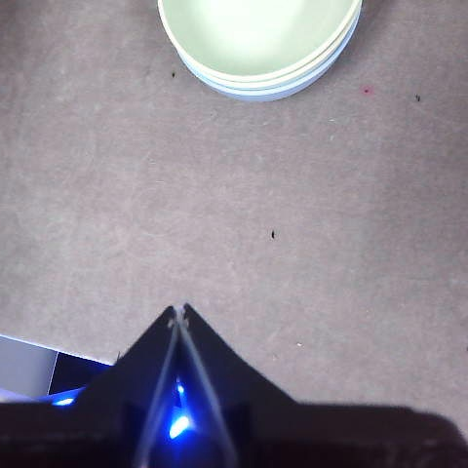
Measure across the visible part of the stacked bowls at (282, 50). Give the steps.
Physical size ≈ 11.3 cm
Endpoints: (176, 50), (342, 50)
Size in pixels = 342 - 176 = 166 px
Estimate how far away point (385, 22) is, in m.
0.349
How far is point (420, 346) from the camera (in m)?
0.316
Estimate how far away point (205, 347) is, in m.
0.102
